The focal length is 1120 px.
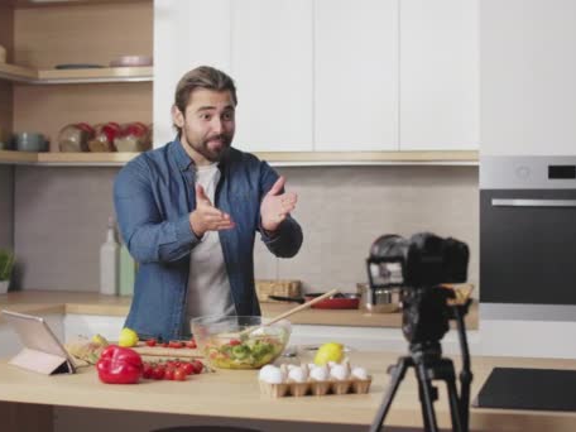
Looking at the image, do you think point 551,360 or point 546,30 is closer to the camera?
point 551,360

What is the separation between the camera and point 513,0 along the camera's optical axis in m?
4.02

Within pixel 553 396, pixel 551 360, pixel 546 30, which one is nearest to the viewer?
pixel 553 396

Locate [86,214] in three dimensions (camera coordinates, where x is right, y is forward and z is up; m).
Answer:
(-0.92, 5.09, 0.01)

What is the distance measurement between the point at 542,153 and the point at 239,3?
1.32m

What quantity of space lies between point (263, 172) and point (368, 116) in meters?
0.88

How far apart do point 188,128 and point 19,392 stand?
3.94 feet

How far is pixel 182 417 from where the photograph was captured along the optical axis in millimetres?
3502

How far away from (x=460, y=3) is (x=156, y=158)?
4.72 ft

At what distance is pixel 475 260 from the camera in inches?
183

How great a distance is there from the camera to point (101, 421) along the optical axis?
3931 millimetres

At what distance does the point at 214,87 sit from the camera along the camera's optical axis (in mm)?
3328

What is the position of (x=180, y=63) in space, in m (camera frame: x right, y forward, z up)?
(-0.43, 4.47, 0.61)

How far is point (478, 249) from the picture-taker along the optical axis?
183 inches

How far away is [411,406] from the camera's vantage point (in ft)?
7.36

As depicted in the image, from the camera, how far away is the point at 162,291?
338 centimetres

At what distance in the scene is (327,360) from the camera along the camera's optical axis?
2.58m

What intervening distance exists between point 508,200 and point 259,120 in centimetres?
102

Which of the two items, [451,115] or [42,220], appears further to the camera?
[42,220]

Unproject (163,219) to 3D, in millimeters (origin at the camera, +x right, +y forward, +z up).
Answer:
(-382, 3423, -10)

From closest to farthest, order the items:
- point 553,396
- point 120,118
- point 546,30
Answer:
point 553,396 → point 546,30 → point 120,118

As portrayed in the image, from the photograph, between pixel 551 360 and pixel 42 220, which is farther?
pixel 42 220

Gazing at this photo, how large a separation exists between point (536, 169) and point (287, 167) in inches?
46.3
